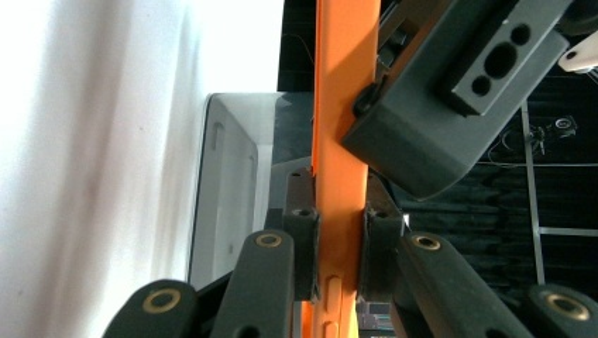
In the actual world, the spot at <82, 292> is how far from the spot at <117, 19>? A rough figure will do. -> 10 centimeters
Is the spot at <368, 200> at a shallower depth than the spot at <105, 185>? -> Yes
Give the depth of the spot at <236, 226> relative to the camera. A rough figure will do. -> 28 centimeters
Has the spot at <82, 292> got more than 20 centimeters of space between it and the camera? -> No
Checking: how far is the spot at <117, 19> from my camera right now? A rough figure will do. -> 12 centimeters
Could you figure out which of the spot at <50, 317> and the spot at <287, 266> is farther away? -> The spot at <50, 317>
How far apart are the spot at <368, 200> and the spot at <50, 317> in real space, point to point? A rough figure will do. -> 10 centimeters
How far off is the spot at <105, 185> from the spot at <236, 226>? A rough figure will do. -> 18 centimeters
